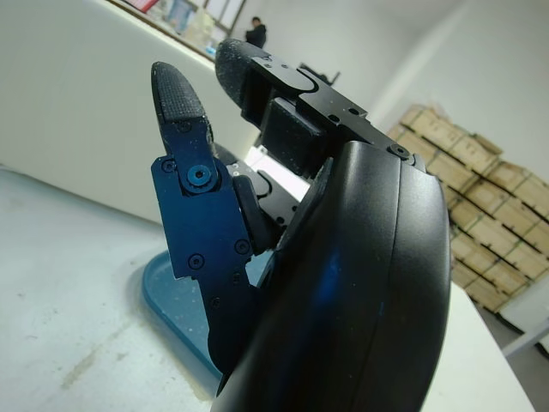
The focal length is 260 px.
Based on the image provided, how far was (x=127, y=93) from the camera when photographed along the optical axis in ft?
0.731

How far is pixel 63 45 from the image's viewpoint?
0.195 m

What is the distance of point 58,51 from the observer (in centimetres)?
19.6

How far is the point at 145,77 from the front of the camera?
0.217 metres

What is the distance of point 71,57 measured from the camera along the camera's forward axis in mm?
201

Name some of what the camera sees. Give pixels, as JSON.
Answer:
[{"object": "tray", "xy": [172, 300]}]

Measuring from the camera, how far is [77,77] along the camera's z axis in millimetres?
210

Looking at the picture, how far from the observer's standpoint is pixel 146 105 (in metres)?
0.230

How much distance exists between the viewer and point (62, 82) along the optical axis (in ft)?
0.690
